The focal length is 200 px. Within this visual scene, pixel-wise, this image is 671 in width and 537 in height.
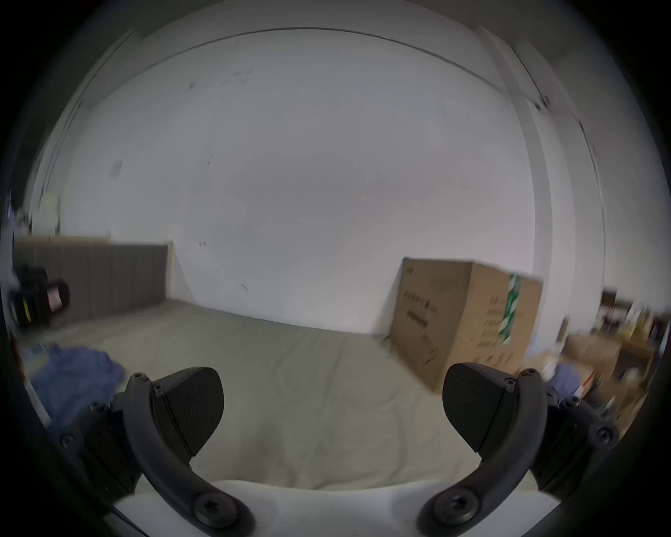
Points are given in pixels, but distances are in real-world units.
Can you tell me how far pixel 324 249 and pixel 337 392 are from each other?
763 mm

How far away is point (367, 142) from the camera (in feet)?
3.562

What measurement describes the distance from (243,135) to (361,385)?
59.87 inches

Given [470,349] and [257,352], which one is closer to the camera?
[470,349]

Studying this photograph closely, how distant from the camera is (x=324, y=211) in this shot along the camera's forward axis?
1105mm

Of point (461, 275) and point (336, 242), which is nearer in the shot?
point (461, 275)

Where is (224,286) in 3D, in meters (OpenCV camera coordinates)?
(-0.675, 0.103, 1.090)

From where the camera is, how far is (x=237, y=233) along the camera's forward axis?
1.077 meters

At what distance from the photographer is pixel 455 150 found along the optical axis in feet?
3.655

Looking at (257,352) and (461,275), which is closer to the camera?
(461,275)

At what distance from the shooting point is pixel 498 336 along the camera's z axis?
580 mm

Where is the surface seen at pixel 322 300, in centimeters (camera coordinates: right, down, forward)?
(-7.5, 17.9, 114.1)

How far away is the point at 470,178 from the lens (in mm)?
1136

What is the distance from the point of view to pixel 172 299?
102.9 centimetres

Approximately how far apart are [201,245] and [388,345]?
126.5 cm

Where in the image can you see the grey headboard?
(109, 279)

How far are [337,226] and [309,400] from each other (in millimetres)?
887

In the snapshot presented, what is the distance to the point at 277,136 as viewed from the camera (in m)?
1.046
